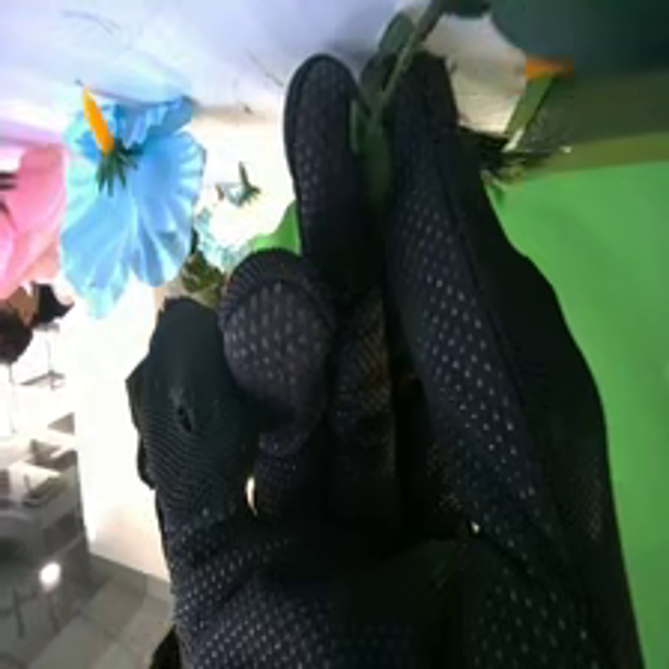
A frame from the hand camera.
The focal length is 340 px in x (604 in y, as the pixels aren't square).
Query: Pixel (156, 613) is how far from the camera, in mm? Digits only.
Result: 2981
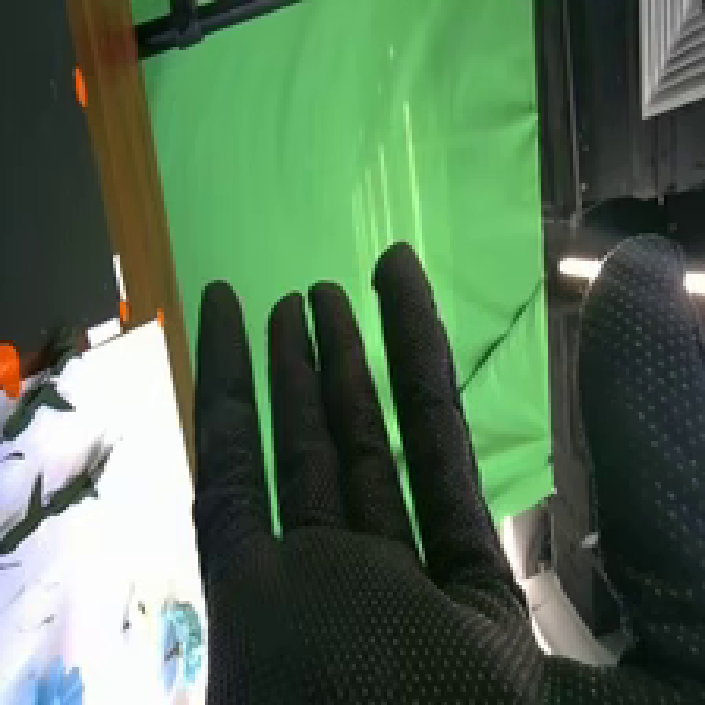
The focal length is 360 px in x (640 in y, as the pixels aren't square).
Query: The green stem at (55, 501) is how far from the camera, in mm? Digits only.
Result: 231
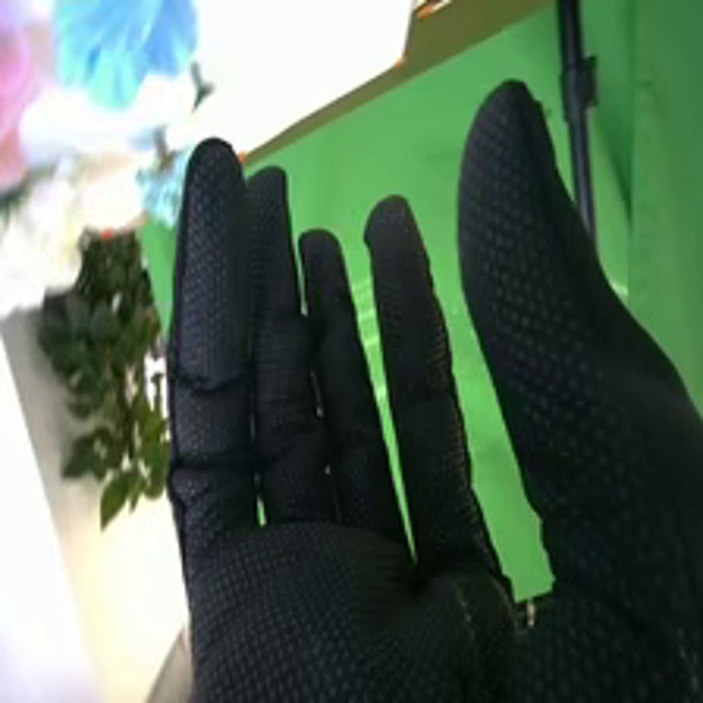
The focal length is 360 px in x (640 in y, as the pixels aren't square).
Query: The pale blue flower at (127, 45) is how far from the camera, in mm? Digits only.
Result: 100
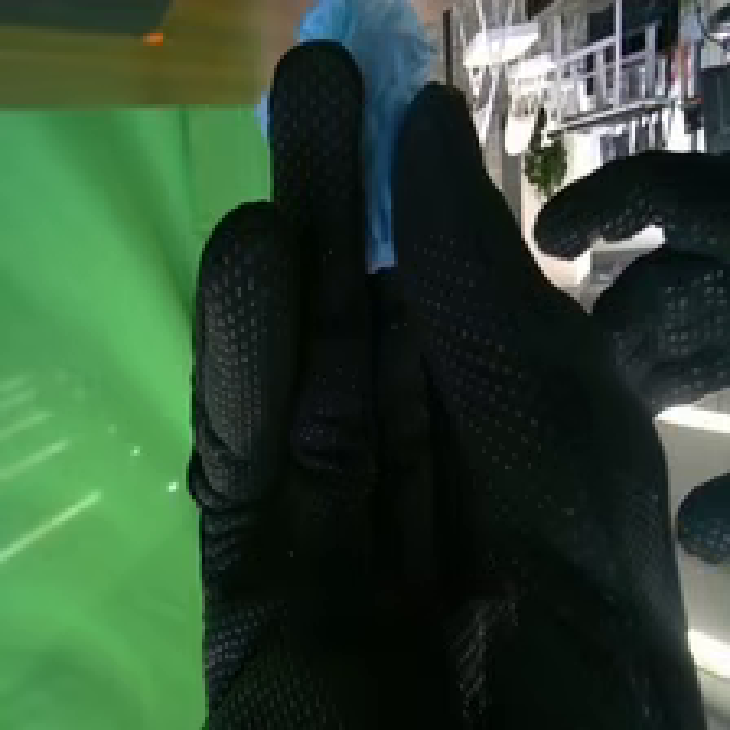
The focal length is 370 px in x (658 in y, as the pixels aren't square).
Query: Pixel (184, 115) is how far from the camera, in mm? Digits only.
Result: 1155
